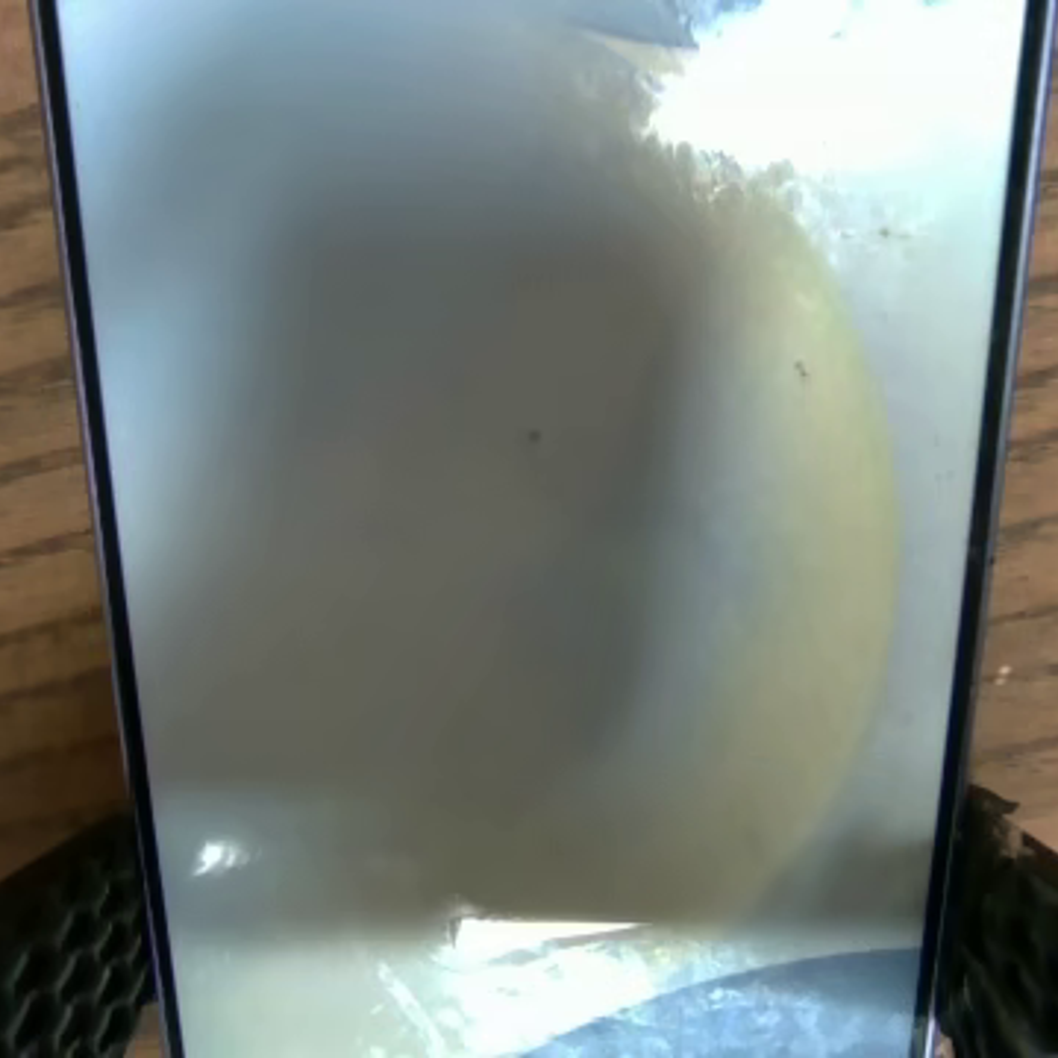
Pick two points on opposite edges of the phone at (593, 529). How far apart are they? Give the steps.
True span ~ 7.9 cm
Endpoints: (98, 529), (991, 529)
Span in pixels = 991 - 98 = 893 px
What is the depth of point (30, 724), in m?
0.094
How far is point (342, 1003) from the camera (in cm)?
9.2
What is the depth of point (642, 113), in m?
0.073
